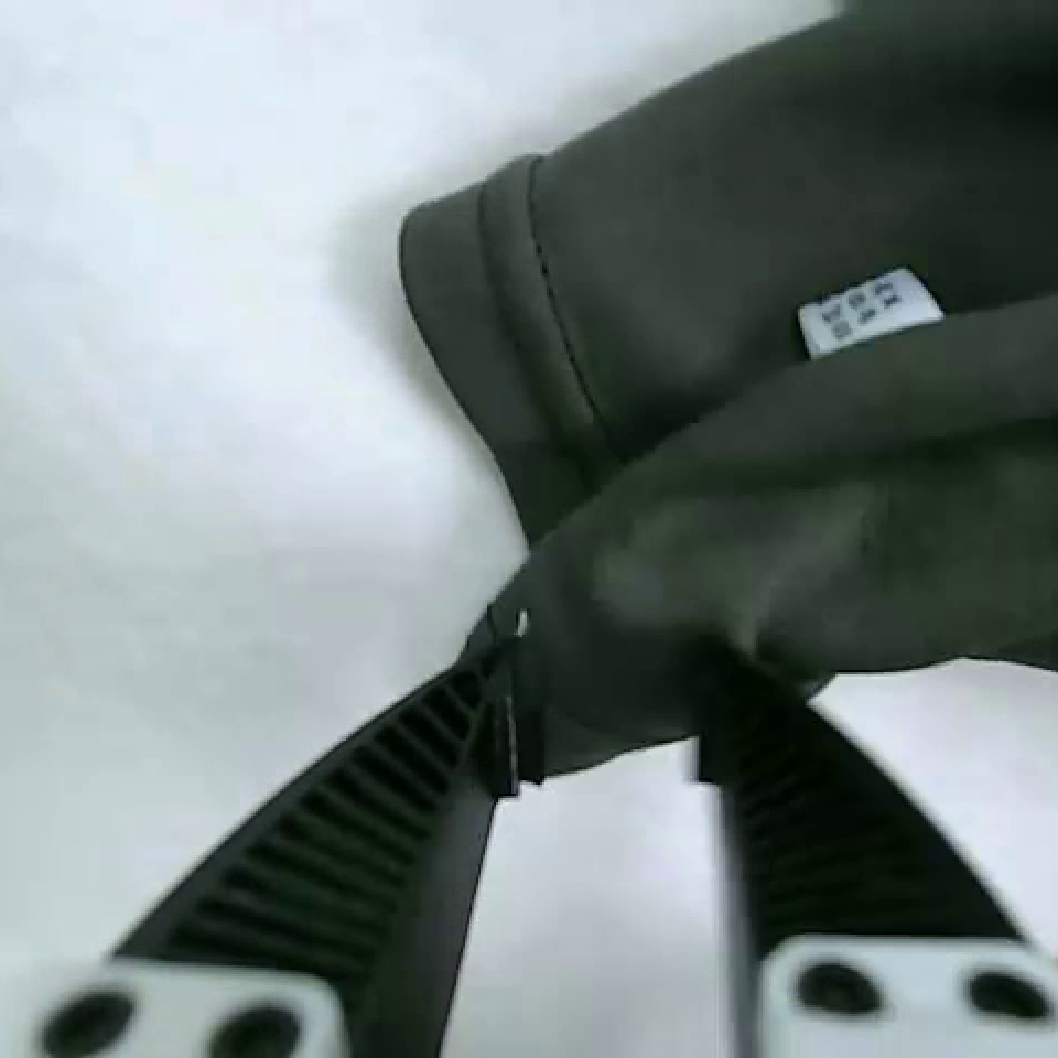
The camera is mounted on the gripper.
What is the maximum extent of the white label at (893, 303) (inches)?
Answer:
Around 0.7 inches
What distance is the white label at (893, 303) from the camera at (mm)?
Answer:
Around 132 millimeters
